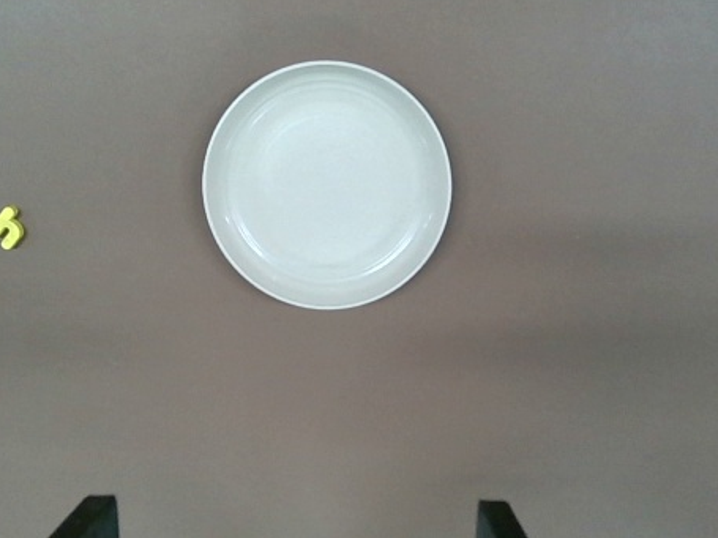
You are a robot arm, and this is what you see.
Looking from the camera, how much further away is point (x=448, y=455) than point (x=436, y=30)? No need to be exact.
Approx. 0.11 m
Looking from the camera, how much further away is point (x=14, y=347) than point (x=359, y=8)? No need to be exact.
Approx. 0.08 m
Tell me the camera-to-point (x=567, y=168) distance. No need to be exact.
Approx. 0.51 m
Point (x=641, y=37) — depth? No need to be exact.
Approx. 0.49 m
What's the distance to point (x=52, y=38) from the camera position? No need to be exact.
Approx. 0.48 m
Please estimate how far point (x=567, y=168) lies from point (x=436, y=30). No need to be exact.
Approx. 0.15 m
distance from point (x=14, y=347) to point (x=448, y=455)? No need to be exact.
Approx. 0.42 m
